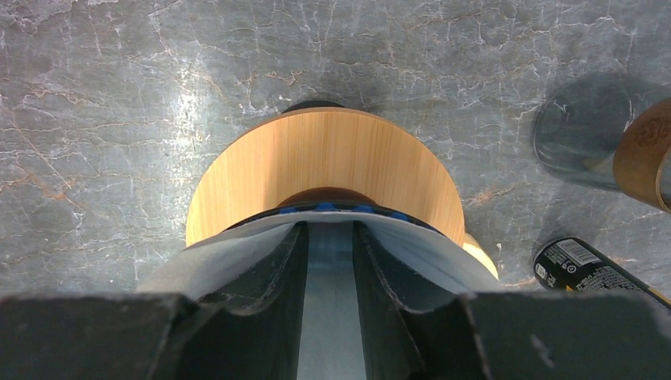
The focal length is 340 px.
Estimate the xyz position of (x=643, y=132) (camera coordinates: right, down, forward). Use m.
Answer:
(0.183, -0.034, 0.200)

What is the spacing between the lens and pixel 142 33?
0.239m

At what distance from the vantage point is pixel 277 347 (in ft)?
0.229

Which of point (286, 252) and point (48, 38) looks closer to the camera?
point (286, 252)

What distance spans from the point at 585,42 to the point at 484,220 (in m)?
0.161

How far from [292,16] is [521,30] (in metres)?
0.171

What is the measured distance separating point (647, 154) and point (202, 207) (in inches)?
9.55

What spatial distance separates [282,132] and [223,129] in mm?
158

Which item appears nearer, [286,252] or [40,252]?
[286,252]

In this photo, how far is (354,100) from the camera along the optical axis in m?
0.266

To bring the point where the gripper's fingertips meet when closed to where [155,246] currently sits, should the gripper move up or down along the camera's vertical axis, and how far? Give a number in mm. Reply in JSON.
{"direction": "down", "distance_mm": 32}

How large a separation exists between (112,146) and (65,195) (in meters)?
0.063

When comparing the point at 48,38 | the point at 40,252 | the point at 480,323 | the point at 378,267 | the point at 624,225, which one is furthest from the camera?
the point at 624,225

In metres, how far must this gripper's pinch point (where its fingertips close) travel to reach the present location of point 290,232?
0.028

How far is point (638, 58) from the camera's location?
0.267 metres

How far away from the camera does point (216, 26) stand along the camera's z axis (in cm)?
24.1

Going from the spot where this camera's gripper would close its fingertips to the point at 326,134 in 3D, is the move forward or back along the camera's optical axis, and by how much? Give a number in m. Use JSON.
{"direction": "back", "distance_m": 0.021}

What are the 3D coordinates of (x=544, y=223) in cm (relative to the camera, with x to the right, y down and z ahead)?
(19.8, 3.1, 31.8)

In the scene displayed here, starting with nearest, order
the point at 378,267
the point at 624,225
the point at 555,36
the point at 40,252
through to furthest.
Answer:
the point at 378,267 → the point at 555,36 → the point at 40,252 → the point at 624,225

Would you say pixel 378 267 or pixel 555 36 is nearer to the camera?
pixel 378 267

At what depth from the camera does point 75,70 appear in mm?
245

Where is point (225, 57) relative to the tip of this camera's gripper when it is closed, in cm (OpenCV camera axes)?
(-7.7, -11.5, 9.9)

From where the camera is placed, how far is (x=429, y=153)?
0.440 ft

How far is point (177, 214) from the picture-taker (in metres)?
0.292

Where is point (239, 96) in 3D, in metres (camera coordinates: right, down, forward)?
(-0.072, -0.072, 0.259)

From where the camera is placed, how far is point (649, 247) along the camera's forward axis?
33.6cm
